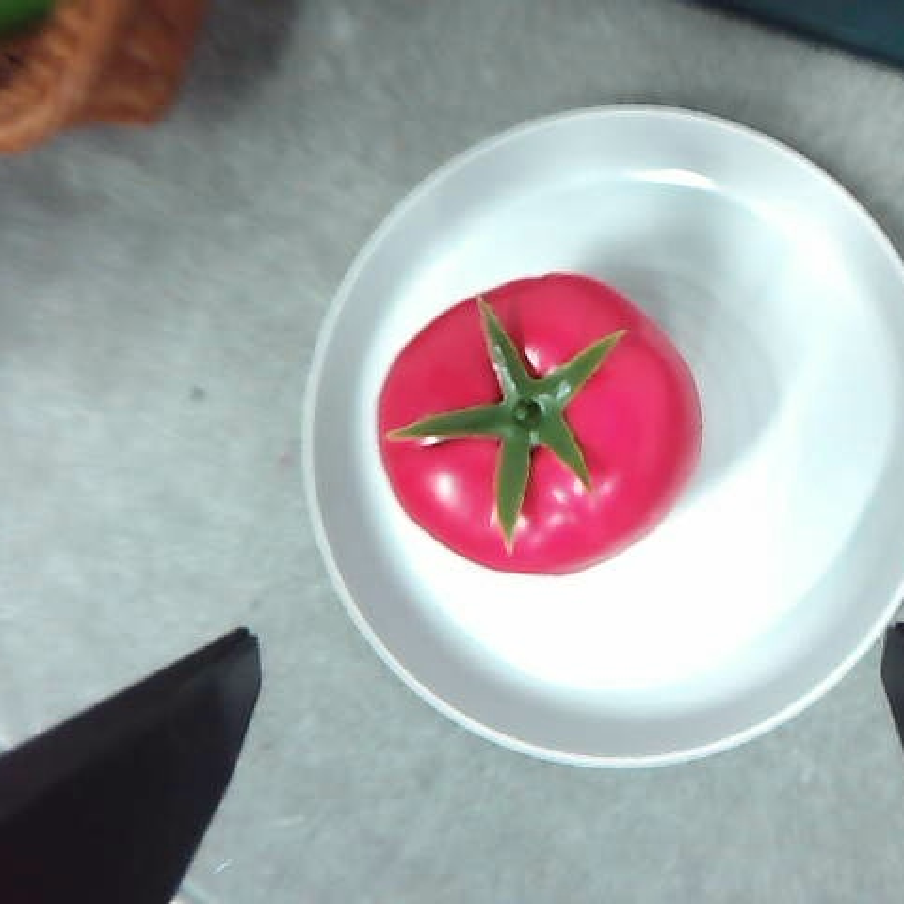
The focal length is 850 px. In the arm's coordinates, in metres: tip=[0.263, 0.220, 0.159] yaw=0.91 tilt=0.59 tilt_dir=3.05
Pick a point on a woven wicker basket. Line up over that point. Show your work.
Woven wicker basket: pixel (106, 61)
Spot straight below the gripper: (720, 602)
Error right in the image ≈ -0.174 m
Error up in the image ≈ 0.161 m
Image right, in the arm's axes = (cos(yaw), sin(yaw)) = (cos(0.91), sin(0.91)) = (0.614, 0.790)
Image up, in the arm's axes = (-sin(yaw), cos(yaw)) = (-0.790, 0.614)
Move = error right × image right + error up × image up = -0.174 × (0.614, 0.790) + 0.161 × (-0.790, 0.614) = (-0.234, -0.039) m
Target = tip + move = (0.263, 0.220) + (-0.234, -0.039) = (0.029, 0.181) m
Distance to move = √((-0.234)² + (-0.039)²) = 0.237 m
Lined up before moving (within 0.02 m)? 0.237 ≥ 0.02, so no
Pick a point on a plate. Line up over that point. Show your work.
Plate: pixel (665, 654)
Spot straight below the gripper: (720, 602)
Error right in the image ≈ -0.016 m
Error up in the image ≈ -0.015 m
Image right, in the arm's axes = (cos(yaw), sin(yaw)) = (cos(0.91), sin(0.91)) = (0.614, 0.790)
Image up, in the arm's axes = (-sin(yaw), cos(yaw)) = (-0.790, 0.614)
Move = error right × image right + error up × image up = -0.016 × (0.614, 0.790) + (-0.015) × (-0.790, 0.614) = (0.002, -0.022) m
Target = tip + move = (0.263, 0.220) + (0.002, -0.022) = (0.265, 0.198) m
Distance to move = √(0.002² + (-0.022)²) = 0.022 m
Lined up before moving (within 0.02 m)? 0.022 ≥ 0.02, so no
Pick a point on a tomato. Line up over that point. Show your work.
Tomato: pixel (541, 413)
Spot straight below the gripper: (720, 602)
Error right in the image ≈ -0.029 m
Error up in the image ≈ 0.045 m
Image right, in the arm's axes = (cos(yaw), sin(yaw)) = (cos(0.91), sin(0.91)) = (0.614, 0.790)
Image up, in the arm's axes = (-sin(yaw), cos(yaw)) = (-0.790, 0.614)
Move = error right × image right + error up × image up = -0.029 × (0.614, 0.790) + 0.045 × (-0.790, 0.614) = (-0.053, 0.005) m
Target = tip + move = (0.263, 0.220) + (-0.053, 0.005) = (0.210, 0.225) m
Distance to move = √((-0.053)² + 0.005²) = 0.053 m
Lined up before moving (within 0.02 m)? 0.053 ≥ 0.02, so no
